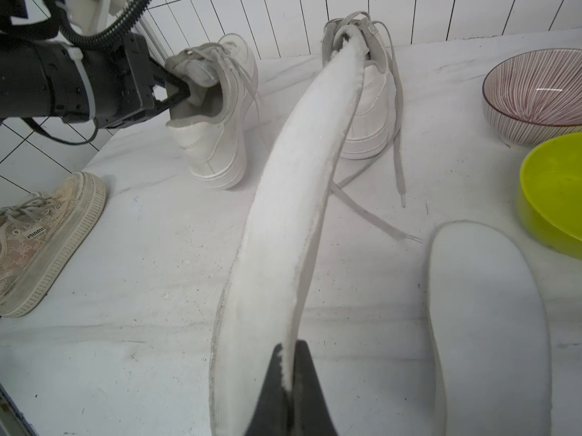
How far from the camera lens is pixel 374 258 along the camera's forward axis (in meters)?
0.265

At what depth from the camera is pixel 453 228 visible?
0.828 ft

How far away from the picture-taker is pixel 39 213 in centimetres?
40.8

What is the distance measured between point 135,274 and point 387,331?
348 mm

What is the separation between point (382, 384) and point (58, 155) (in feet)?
2.520

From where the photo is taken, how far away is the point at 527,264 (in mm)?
216

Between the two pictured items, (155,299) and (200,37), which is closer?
(155,299)

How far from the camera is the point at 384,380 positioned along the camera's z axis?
0.678 feet

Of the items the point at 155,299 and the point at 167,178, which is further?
the point at 167,178

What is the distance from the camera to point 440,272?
0.229 meters

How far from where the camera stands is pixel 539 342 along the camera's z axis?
0.182 metres

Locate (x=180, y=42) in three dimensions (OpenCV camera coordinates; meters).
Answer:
(-0.304, -0.451, 0.670)

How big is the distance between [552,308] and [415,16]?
461mm

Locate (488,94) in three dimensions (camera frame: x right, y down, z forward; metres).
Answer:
(0.231, -0.134, 0.284)

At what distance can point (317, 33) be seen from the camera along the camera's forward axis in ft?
1.690

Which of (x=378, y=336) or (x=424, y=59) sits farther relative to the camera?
(x=424, y=59)

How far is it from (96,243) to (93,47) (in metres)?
0.327

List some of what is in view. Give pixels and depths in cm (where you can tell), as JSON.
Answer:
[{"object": "white shoe", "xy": [215, 124], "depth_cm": 29.5}, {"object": "long white insole", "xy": [291, 211]}]
